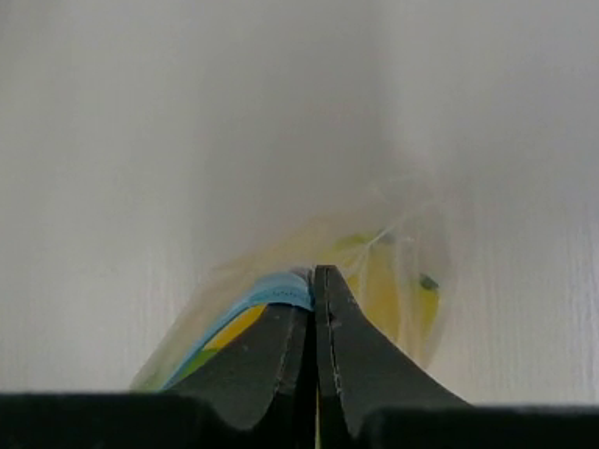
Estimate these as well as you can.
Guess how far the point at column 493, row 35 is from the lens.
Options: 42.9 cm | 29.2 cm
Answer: 29.2 cm
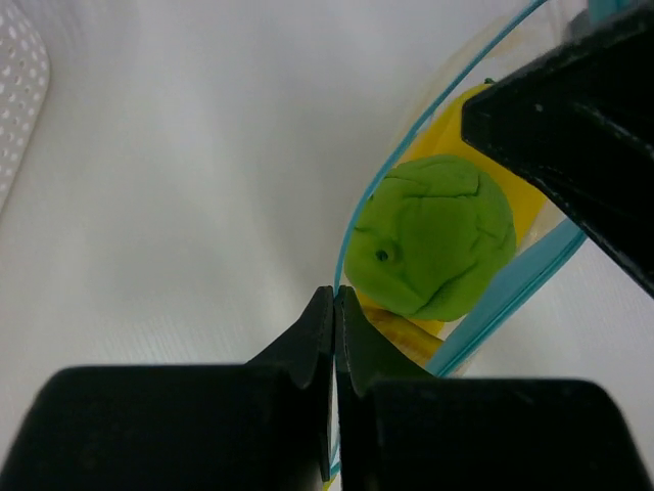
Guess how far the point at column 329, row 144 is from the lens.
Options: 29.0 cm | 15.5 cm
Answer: 29.0 cm
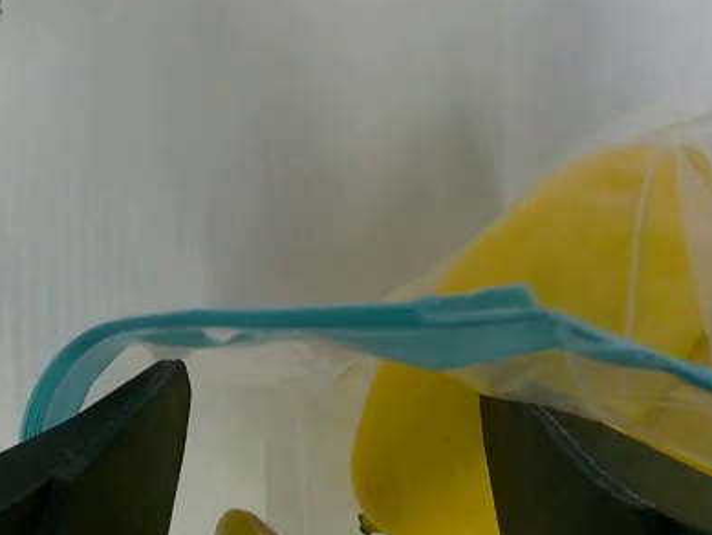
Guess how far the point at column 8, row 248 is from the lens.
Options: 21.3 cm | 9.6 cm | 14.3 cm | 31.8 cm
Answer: 21.3 cm
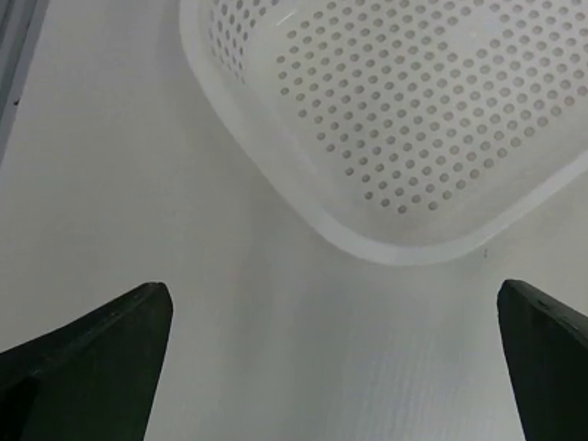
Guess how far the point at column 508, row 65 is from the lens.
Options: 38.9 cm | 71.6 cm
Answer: 38.9 cm
